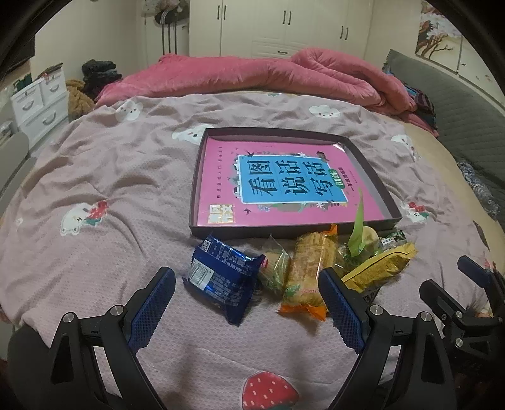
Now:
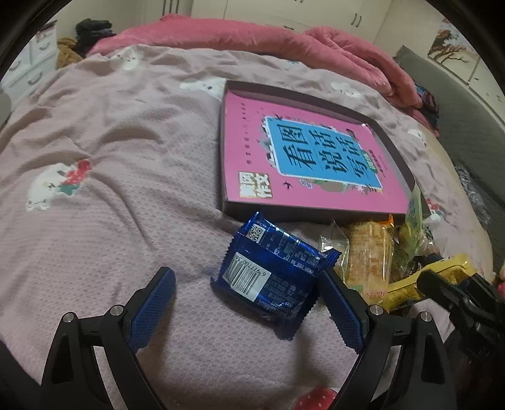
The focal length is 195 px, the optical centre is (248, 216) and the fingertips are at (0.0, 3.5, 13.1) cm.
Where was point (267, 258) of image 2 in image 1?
[211, 261]
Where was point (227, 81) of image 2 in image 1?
[206, 129]
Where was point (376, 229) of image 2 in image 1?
[316, 238]
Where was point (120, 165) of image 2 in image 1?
[128, 204]
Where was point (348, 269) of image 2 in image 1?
[288, 272]
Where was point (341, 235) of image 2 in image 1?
[277, 245]
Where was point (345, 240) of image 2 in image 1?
[281, 248]
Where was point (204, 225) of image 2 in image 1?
[181, 243]
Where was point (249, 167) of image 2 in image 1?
[218, 200]
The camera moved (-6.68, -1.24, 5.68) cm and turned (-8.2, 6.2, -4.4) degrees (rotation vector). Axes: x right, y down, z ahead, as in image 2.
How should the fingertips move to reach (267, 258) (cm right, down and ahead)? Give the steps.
Match in image 1: (211, 261)
Lens distortion: small
Corrected for the turn = (211, 261) rotated by (8.2, -6.2, 4.4) degrees = (187, 229)
Parallax in x = 187 - 267 = -80 px
Pixels from centre = 187 - 248 = -61 px
Depth = (focal length * move right - pixels from centre * move ahead) / parallax = (195 * (-6.68) - (-61) * 5.68) / (-80) = (-1302.6 - (-346.48)) / (-80) = -956.12 / (-80) = 12.0 cm
Right of the camera = (x - centre x) * depth / focal length = (267 - 248) * 12.0 / 195 = 1.2 cm
Down from the camera = (y - centre y) * depth / focal length = (258 - 216) * 12.0 / 195 = 2.6 cm
From the fingertips = (right, down, depth) - fingertips = (1.2, 2.6, 12.0) - (0.0, 3.5, 13.1) = (1.2, -0.9, -1.1) cm
Is that point where the fingertips would close? maybe
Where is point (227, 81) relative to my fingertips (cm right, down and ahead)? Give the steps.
Match in image 1: (206, 129)
Lens distortion: large, but it has little effect on this depth
Corrected for the turn = (206, 129) rotated by (8.2, -6.2, 4.4) degrees = (188, 85)
Parallax in x = 188 - 227 = -39 px
Pixels from centre = 188 - 248 = -60 px
Depth = (focal length * move right - pixels from centre * move ahead) / parallax = (195 * (-6.68) - (-60) * 5.68) / (-39) = (-1302.6 - (-340.8)) / (-39) = -961.8 / (-39) = 24.7 cm
Right of the camera: about -3.2 cm
Down from the camera: about -20.8 cm
From the fingertips = (right, down, depth) - fingertips = (-3.2, -20.8, 24.7) - (0.0, 3.5, 13.1) = (-3.2, -24.3, 11.6) cm
Is that point where the fingertips would close? no
